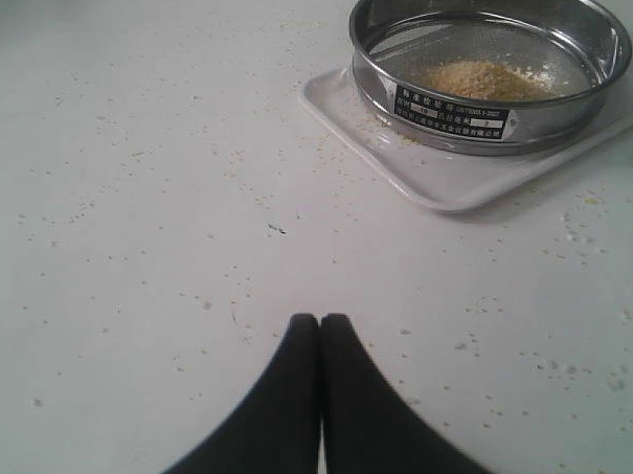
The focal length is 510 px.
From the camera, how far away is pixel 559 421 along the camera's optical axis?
229 mm

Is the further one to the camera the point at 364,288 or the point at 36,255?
the point at 36,255

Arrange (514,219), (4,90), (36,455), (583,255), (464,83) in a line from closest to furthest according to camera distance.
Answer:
(36,455), (583,255), (514,219), (464,83), (4,90)

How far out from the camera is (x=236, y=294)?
0.28 meters

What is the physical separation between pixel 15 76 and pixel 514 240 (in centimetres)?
43.9

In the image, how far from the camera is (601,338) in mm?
259

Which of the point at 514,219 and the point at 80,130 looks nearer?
the point at 514,219

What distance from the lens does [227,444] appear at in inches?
2.75

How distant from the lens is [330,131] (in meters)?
0.39

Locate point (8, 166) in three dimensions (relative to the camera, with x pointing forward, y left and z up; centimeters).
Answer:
(36.8, 22.0, 5.0)

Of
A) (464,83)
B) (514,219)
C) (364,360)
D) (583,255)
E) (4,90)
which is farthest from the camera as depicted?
(4,90)

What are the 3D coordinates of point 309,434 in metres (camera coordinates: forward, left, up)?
(0.074, 0.001, -0.028)

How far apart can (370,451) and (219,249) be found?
0.818ft

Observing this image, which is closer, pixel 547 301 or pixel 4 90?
pixel 547 301

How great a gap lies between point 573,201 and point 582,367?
4.87 inches

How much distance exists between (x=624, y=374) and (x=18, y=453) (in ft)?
0.89

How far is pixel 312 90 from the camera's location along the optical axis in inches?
16.60

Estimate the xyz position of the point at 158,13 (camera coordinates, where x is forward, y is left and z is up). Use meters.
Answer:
(0.541, 0.168, 0.238)

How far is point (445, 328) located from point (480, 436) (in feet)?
0.18

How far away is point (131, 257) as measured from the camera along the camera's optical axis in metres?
0.30

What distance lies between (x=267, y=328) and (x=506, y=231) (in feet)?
0.51

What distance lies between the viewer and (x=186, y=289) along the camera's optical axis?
286 mm

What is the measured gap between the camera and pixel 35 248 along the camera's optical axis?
1.019 ft
